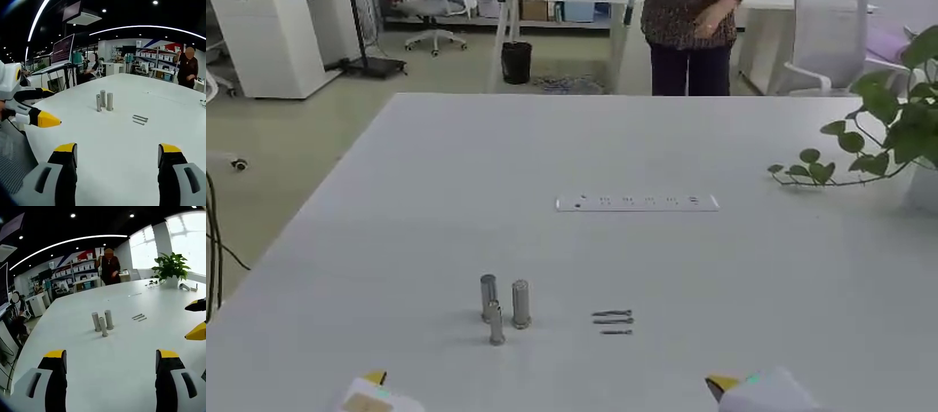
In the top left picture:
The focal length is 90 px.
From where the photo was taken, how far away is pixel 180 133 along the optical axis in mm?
193

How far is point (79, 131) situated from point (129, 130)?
0.473 ft

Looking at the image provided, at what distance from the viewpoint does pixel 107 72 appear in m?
3.530

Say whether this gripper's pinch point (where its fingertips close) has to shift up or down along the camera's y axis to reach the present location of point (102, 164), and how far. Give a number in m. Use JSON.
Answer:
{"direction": "down", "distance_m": 0.061}

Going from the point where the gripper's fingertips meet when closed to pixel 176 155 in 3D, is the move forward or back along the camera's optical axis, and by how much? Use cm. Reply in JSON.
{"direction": "back", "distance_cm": 4.4}

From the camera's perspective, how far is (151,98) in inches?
16.60

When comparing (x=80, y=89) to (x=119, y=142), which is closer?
(x=119, y=142)

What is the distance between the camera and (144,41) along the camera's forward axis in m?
4.141

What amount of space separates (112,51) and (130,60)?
7.470ft

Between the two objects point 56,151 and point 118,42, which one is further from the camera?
point 118,42

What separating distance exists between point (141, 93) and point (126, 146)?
14.76 inches

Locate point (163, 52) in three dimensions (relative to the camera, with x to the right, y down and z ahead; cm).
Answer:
(319.2, -282.4, 353.0)

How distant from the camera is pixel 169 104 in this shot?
363 mm

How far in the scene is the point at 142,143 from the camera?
0.192m

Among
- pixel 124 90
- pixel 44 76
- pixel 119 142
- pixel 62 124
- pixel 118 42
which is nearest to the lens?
pixel 119 142

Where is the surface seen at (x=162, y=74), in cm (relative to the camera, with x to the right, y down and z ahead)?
(298.2, -150.6, 370.0)

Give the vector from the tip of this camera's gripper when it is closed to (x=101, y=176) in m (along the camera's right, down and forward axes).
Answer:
(-0.025, 0.072, 0.007)

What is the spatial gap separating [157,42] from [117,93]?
5649 mm

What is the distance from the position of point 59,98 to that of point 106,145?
1.208 feet

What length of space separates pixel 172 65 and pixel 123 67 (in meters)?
2.747

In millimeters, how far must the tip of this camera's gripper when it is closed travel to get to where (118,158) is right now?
69

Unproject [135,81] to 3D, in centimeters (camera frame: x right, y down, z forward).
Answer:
(29.1, -19.6, 76.0)

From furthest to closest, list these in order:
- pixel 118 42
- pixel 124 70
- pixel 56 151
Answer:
pixel 118 42 → pixel 124 70 → pixel 56 151

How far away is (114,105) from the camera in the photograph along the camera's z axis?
369 millimetres

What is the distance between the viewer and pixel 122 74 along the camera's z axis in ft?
3.492

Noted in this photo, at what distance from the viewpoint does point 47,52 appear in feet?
14.227

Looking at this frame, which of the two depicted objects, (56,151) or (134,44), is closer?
(56,151)
